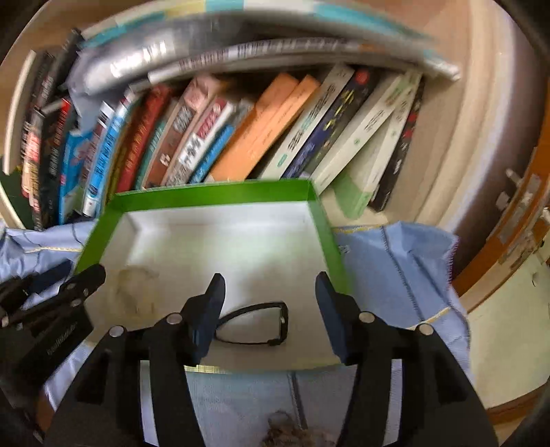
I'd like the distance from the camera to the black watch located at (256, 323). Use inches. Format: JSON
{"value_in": 7.9}
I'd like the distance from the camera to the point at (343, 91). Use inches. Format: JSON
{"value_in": 7.2}
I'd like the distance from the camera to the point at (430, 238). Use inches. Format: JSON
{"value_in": 8.2}
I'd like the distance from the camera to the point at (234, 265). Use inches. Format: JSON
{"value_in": 9.9}
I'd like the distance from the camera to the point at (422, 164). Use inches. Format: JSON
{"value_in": 8.4}
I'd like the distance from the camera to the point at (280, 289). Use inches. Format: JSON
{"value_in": 9.0}
